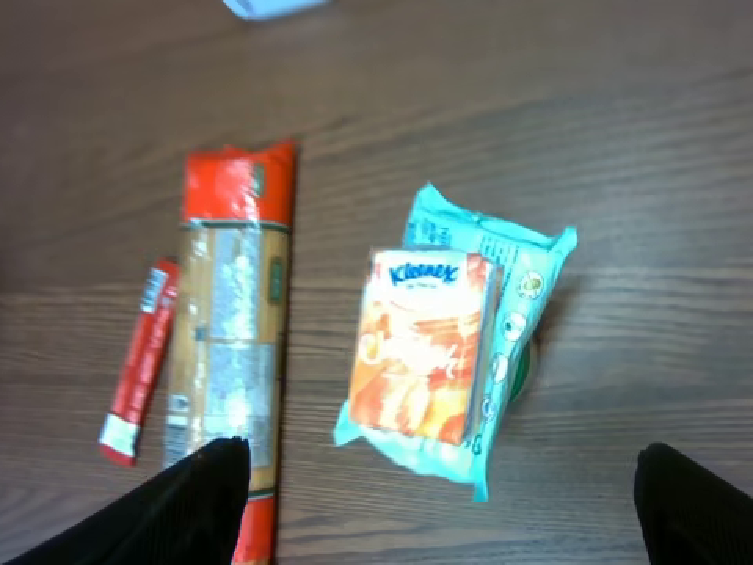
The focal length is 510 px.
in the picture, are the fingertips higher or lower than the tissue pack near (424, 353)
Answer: lower
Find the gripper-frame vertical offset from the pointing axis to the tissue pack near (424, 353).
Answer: 39 mm down
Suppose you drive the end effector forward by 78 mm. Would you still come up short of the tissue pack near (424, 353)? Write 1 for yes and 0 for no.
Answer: 1
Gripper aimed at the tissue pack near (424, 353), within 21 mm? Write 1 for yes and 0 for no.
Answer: 0
